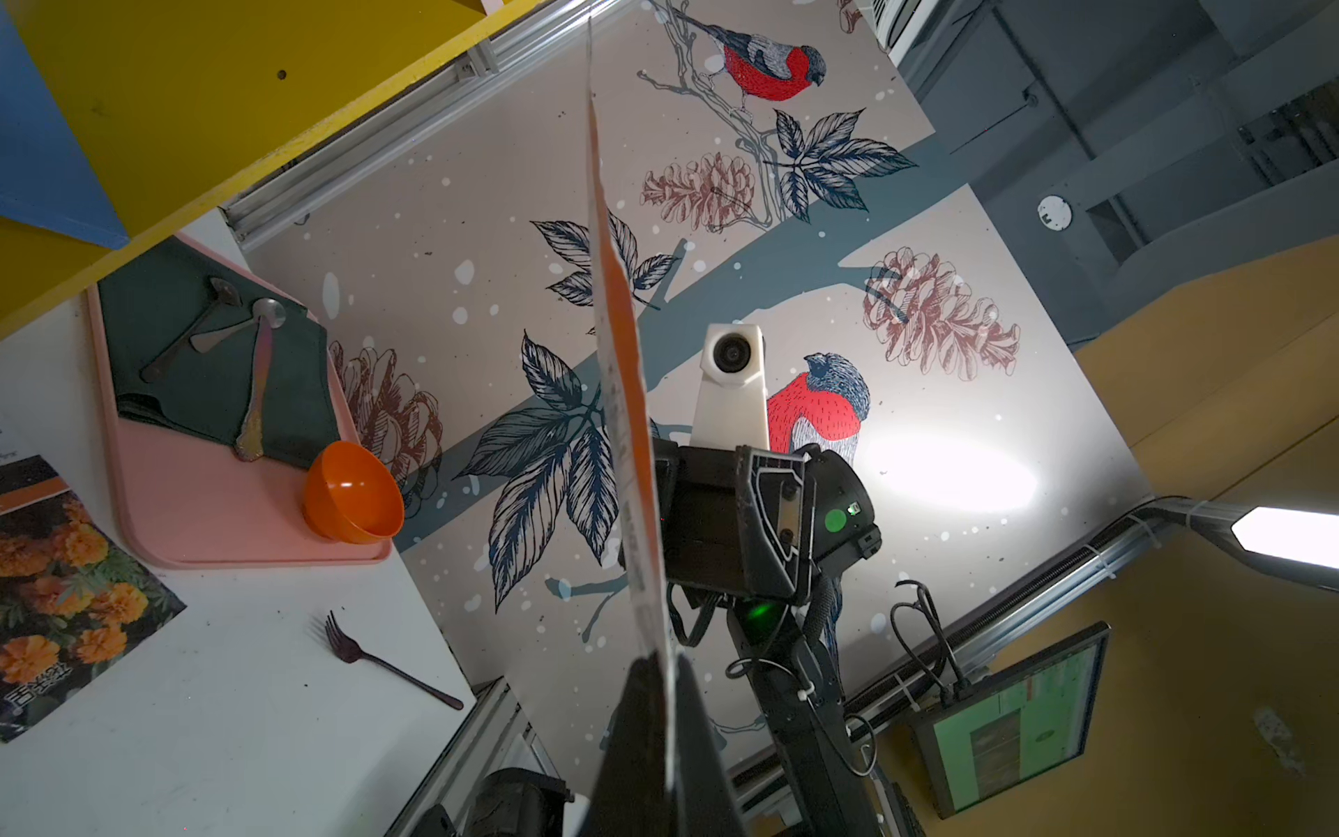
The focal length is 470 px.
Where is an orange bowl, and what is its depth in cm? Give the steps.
Pixel: (356, 489)
Edges: (306, 484), (402, 503)
Span in the image = √((402 - 306)² + (503 - 484)²) = 98 px
Real span ≈ 10.4 cm
Depth = focal length · real span / span in the image = 470 · 10.4 / 98 = 49.9 cm
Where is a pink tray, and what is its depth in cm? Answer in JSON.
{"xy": [206, 510], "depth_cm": 39.7}
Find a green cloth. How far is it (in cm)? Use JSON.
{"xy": [155, 294], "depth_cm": 45.8}
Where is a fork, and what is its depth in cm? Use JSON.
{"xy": [346, 646], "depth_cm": 45.5}
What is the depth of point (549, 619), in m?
0.682
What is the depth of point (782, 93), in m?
0.706
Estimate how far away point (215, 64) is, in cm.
28.8
